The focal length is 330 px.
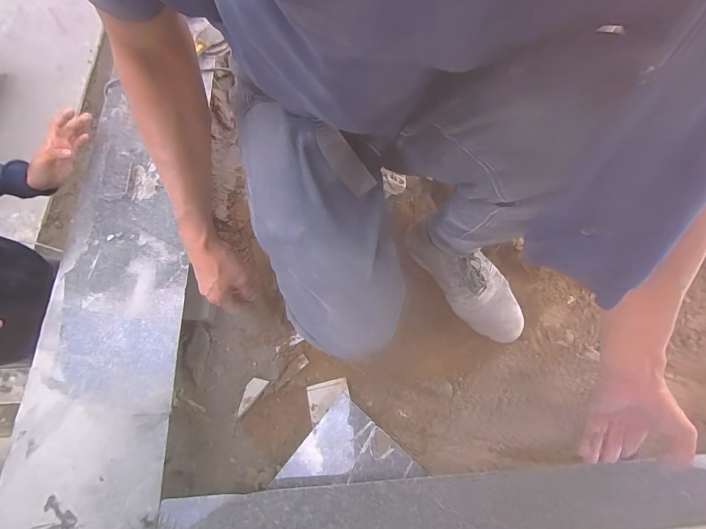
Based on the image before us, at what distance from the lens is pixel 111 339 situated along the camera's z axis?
536 millimetres

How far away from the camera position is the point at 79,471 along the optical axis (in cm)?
47.0

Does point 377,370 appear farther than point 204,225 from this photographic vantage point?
Yes

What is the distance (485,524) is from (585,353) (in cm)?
36.0

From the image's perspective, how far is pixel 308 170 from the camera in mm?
371

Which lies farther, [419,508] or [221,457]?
[221,457]

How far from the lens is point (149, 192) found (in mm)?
637

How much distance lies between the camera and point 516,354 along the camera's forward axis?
59.8 cm

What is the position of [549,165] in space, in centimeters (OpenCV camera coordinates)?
(12.7, -6.4, 21.1)

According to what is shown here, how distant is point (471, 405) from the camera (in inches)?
22.73

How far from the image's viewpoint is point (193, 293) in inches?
23.34

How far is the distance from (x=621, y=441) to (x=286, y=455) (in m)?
0.525

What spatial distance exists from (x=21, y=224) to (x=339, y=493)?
2.162 metres

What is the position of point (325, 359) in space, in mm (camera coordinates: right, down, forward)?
(-55, 190, 651)

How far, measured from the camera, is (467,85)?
0.862 ft

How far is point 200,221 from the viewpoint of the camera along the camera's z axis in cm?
42.5

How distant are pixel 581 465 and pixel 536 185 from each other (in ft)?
1.633

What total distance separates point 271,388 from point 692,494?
0.677 meters

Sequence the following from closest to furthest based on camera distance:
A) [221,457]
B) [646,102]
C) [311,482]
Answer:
1. [646,102]
2. [311,482]
3. [221,457]

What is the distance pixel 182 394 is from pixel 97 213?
0.375 metres

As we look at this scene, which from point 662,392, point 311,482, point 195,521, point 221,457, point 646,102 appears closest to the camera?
point 646,102

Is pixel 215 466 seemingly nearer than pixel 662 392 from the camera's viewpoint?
No

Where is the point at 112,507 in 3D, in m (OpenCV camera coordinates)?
(-0.335, 0.339, 0.454)
